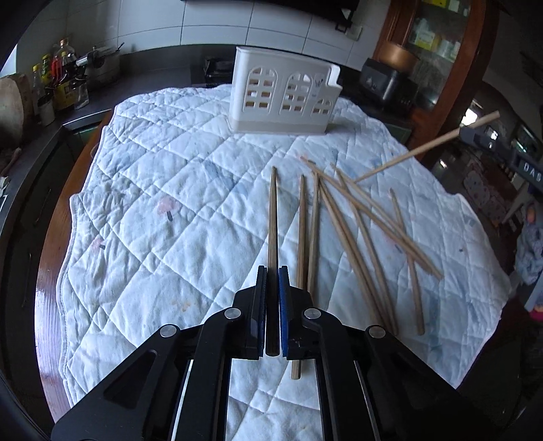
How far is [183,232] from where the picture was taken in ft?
0.63

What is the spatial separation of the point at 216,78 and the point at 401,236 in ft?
2.44

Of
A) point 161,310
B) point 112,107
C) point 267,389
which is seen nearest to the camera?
point 267,389

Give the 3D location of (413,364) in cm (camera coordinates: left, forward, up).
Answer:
(-4.3, 4.2, -4.5)

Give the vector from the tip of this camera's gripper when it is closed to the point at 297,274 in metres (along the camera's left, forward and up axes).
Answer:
(-0.022, 0.055, -0.016)

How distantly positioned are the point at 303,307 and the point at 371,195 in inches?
10.40

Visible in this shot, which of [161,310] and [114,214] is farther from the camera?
[114,214]

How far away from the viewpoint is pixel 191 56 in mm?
723

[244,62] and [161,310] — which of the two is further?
[244,62]

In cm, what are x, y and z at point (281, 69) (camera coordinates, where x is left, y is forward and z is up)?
(-1.2, 25.5, 22.5)

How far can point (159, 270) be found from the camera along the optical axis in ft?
0.54

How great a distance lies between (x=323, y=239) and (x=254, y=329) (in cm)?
16.6

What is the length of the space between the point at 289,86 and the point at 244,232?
242mm

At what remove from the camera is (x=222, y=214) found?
0.22m

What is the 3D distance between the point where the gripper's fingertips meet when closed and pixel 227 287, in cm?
5.9

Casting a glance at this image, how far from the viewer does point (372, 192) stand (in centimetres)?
30.3

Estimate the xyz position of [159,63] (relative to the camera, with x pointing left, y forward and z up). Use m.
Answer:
(0.548, 0.677, 0.745)

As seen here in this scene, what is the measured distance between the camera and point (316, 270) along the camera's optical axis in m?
0.20

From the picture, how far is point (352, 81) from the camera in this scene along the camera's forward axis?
1093 millimetres

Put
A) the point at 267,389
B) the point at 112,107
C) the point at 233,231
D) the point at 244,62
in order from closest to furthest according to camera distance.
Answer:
1. the point at 267,389
2. the point at 233,231
3. the point at 244,62
4. the point at 112,107

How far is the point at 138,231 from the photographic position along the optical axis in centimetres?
18.1

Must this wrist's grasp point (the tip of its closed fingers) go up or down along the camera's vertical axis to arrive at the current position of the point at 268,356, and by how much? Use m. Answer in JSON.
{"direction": "down", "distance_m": 0.071}

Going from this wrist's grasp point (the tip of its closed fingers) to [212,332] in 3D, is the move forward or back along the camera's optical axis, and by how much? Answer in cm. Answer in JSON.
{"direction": "back", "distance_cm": 7.0}

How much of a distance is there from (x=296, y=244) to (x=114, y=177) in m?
0.25

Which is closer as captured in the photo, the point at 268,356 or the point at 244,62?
the point at 268,356

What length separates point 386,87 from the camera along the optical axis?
77.4 cm

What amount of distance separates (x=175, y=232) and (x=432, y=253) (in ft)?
1.11
